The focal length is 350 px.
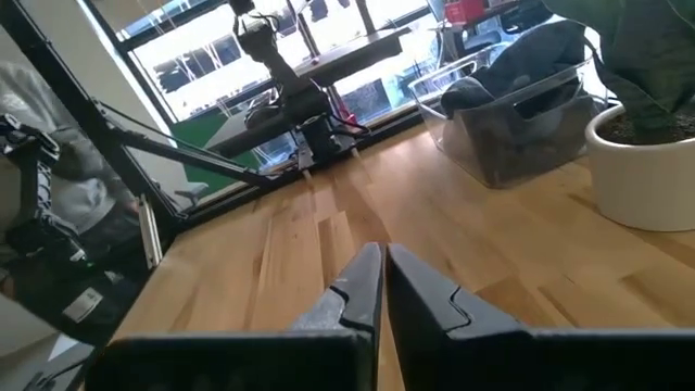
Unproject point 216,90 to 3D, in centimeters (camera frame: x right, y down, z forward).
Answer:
(-124.0, -96.7, 319.2)

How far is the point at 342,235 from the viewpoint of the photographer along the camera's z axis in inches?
18.25

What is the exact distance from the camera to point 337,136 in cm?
73.9

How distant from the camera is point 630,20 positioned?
0.222 meters

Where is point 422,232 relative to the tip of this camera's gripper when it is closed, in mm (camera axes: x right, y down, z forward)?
(68, 22, 288)

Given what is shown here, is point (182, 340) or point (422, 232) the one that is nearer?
point (182, 340)

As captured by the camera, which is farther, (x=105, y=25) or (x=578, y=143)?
(x=105, y=25)

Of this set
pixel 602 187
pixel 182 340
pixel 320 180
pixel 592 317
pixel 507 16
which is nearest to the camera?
pixel 182 340

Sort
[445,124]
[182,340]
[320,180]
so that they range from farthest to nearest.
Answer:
[320,180]
[445,124]
[182,340]

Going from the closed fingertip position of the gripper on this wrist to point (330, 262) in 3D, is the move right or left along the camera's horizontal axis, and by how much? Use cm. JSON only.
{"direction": "left", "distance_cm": 3.7}

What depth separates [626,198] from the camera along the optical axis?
0.281 meters

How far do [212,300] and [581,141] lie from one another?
483 mm

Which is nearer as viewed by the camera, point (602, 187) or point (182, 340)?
point (182, 340)

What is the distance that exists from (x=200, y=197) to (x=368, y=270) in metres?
0.861

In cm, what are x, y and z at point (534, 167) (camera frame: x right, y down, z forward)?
(20.7, -3.3, 40.0)

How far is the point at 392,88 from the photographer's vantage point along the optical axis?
3.504 meters

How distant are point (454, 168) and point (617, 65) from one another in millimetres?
258

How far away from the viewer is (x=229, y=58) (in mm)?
3130

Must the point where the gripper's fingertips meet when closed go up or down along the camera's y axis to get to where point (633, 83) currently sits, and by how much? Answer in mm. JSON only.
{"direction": "up", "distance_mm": 100}

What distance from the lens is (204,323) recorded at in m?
0.417

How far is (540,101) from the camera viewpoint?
1.207 feet

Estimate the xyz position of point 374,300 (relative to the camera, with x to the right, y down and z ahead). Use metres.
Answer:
(0.004, 0.020, 0.068)

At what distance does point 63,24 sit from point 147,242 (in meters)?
2.980

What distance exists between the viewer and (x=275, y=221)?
0.591 meters

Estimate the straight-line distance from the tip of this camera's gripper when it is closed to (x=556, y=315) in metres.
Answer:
0.203

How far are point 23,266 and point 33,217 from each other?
0.420ft
